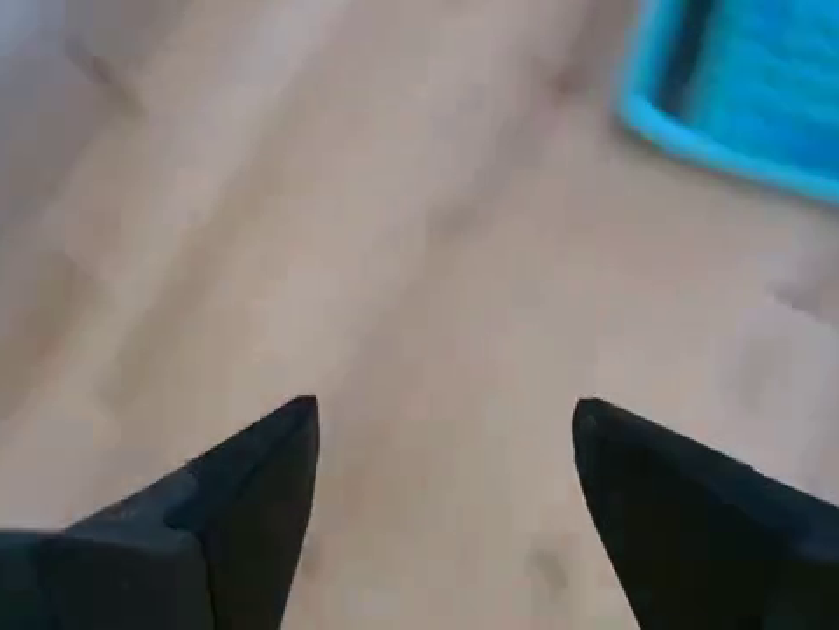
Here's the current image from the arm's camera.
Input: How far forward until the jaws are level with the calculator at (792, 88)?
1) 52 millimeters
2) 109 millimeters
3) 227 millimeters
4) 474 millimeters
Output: 3)
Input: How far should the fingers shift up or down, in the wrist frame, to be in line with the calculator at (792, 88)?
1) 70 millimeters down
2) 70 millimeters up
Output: 2)
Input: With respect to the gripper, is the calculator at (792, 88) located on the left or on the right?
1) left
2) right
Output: 2)
